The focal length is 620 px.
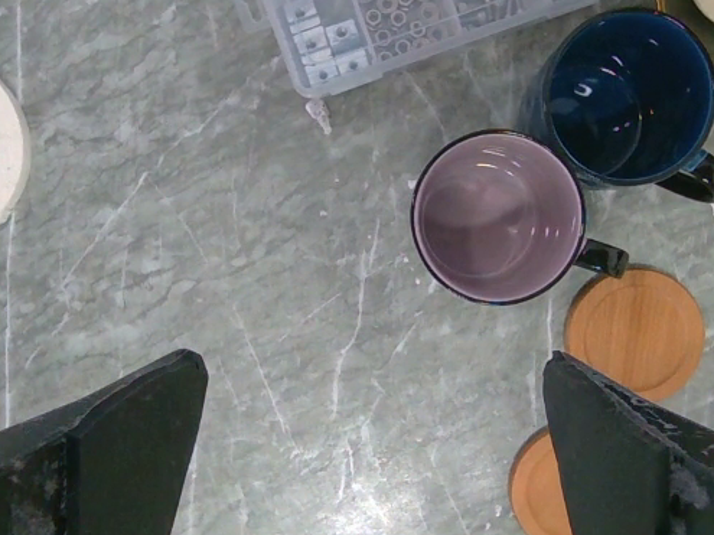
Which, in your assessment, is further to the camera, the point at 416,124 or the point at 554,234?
the point at 416,124

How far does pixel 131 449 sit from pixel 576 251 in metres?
0.252

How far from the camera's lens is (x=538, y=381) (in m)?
0.401

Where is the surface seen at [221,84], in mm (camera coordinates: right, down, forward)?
(-85, -116, 403)

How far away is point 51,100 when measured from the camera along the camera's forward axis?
0.409m

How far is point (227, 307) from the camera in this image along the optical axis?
1.345ft

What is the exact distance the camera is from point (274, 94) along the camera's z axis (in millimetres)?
401

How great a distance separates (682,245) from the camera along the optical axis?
39.2 centimetres

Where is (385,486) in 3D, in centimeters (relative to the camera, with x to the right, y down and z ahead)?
(2.0, 14.6, 41.0)

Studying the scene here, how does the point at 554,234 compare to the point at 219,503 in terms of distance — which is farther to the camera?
the point at 219,503

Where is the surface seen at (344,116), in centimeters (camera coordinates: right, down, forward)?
(-0.8, -9.6, 39.9)

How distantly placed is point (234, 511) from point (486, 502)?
0.169 meters

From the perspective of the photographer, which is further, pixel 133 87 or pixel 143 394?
pixel 133 87

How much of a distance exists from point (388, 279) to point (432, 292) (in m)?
0.029

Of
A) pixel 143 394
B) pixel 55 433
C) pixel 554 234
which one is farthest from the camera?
pixel 554 234

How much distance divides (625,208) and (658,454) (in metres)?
0.344

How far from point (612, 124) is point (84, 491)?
14.80 inches

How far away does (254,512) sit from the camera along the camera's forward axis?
41.6 cm

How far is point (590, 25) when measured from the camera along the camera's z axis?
0.304m

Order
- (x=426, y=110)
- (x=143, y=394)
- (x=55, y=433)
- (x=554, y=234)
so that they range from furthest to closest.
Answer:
1. (x=426, y=110)
2. (x=554, y=234)
3. (x=143, y=394)
4. (x=55, y=433)

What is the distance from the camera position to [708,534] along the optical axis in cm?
6.8

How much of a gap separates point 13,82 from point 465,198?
0.969 feet

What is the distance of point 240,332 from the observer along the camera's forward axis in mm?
410
